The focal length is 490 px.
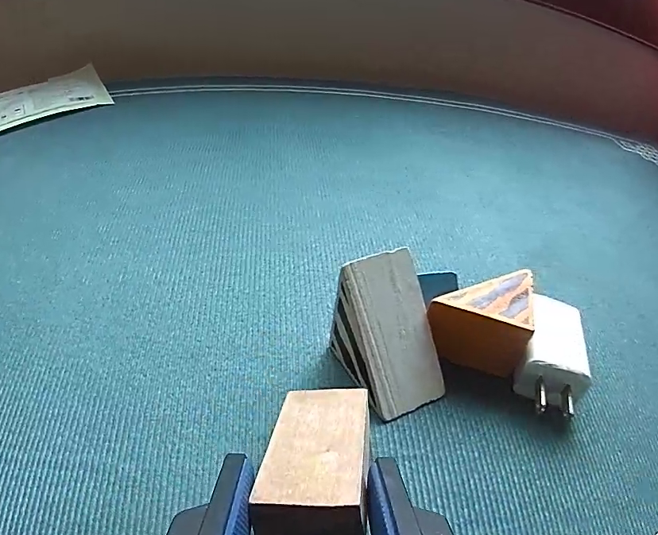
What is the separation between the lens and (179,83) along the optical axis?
423 millimetres

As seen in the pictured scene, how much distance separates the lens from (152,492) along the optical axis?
0.443 feet

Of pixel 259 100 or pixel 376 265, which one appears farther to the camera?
pixel 259 100

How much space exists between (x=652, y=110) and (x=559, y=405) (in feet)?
1.898

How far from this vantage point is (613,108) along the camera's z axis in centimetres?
54.0

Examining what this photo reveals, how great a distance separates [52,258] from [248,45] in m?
0.337

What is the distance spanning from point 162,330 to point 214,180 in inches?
4.83

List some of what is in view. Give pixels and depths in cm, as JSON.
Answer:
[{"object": "grey wedge", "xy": [390, 344], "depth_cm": 17.1}, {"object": "paper sheet", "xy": [29, 103], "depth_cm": 35.9}, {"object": "table", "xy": [68, 320], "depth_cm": 18.7}, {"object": "white plug charger", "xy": [553, 356], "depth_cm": 17.5}, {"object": "orange triangular block", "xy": [485, 320], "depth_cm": 17.6}, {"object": "brown wooden block", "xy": [316, 455], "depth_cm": 11.6}]

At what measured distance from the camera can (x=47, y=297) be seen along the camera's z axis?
0.196m

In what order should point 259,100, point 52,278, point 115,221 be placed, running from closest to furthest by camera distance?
point 52,278 < point 115,221 < point 259,100

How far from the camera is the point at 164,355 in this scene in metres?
0.179

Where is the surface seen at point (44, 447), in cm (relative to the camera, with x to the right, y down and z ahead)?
(-9.8, 5.9, 14.0)

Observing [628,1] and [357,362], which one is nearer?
[357,362]

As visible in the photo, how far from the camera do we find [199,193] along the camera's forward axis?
0.896ft

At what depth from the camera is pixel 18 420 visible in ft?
0.479

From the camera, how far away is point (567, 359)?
0.174m

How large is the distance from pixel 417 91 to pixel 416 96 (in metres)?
0.017

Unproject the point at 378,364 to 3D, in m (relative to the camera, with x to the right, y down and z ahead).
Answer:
(0.018, 0.034, 0.169)
